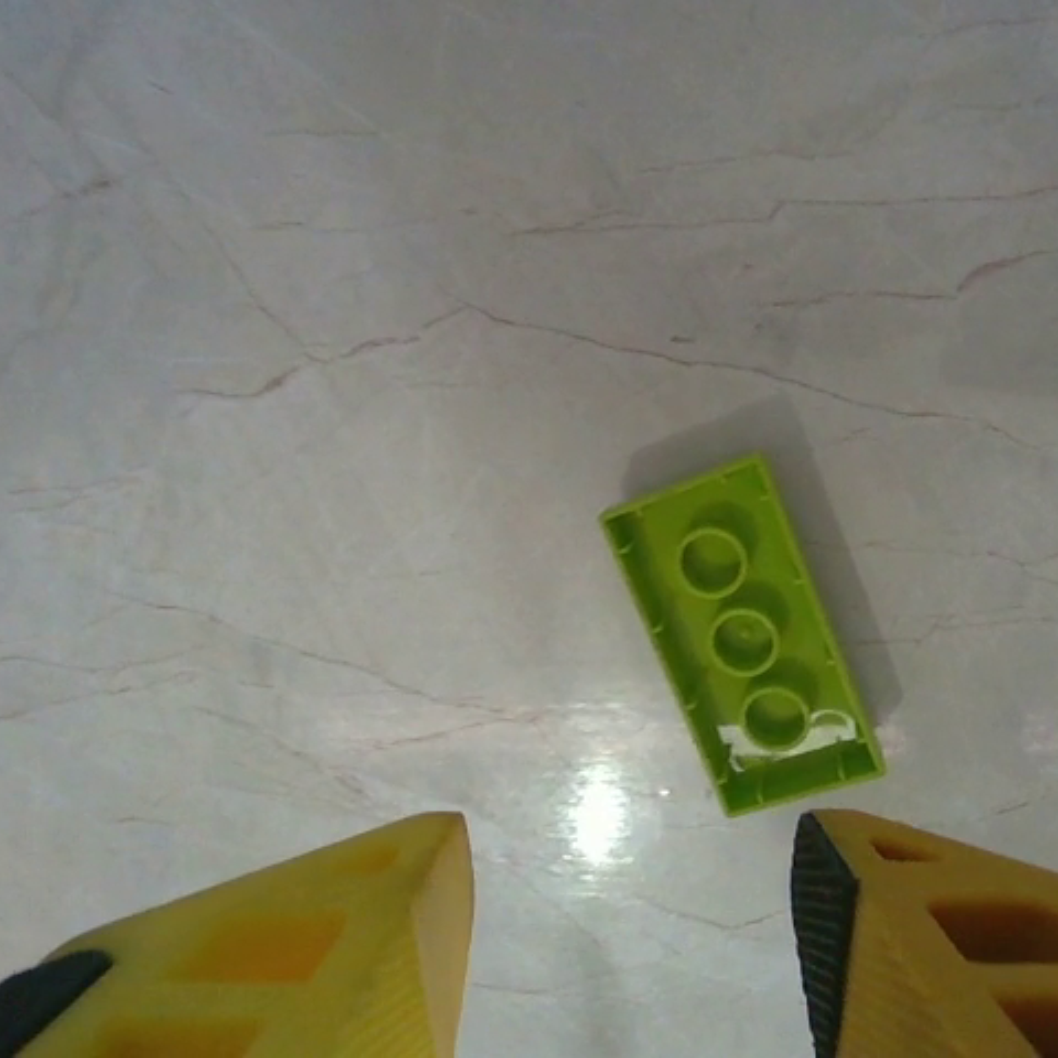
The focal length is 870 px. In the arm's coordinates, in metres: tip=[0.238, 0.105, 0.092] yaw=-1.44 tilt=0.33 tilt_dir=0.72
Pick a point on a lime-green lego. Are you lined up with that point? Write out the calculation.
Lime-green lego: at (741, 633)
Going straight down, the gripper lands at: (703, 645)
Gap right in the image ≈ 0.006 m
Gap up in the image ≈ 0.002 m
Image right, in the arm's axes = (cos(yaw), sin(yaw)) = (cos(-1.44), sin(-1.44)) = (0.130, -0.991)
Image up, in the arm's axes = (-sin(yaw), cos(yaw)) = (0.991, 0.130)
Move = gap right × image right + gap up × image up = 0.006 × (0.130, -0.991) + 0.002 × (0.991, 0.130) = (0.003, -0.006) m
New position = tip + move = (0.238, 0.105) + (0.003, -0.006) = (0.241, 0.099) m
Distance to move = √(0.003² + (-0.006)²) = 0.007 m
Lined up (within 0.02 m)? 0.007 < 0.02, so yes
